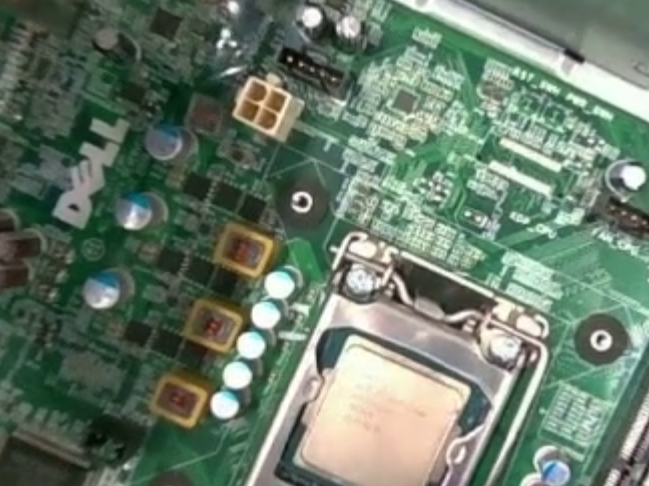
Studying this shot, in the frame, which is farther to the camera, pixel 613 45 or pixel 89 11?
pixel 89 11

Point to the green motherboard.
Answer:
(465, 193)

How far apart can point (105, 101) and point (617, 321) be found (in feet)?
0.419

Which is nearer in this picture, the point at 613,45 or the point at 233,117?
the point at 613,45

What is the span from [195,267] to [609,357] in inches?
3.85

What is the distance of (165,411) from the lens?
0.182m

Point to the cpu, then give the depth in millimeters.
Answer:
(381,423), 177 millimeters

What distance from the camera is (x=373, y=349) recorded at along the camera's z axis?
0.581 feet

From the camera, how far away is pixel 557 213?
17.7cm

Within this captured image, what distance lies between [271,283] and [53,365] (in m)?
0.056

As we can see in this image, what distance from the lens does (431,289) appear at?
0.583 feet

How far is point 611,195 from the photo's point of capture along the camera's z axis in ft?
0.573

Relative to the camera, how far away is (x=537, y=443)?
178 millimetres

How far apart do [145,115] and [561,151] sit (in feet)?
0.312

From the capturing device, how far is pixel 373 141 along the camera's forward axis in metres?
0.182

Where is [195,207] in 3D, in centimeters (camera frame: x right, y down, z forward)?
(-2.9, -0.8, 18.8)

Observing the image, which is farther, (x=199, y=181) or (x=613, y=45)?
(x=199, y=181)

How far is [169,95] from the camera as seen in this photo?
7.41 inches

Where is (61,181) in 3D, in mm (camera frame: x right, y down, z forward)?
(-59, -14, 192)
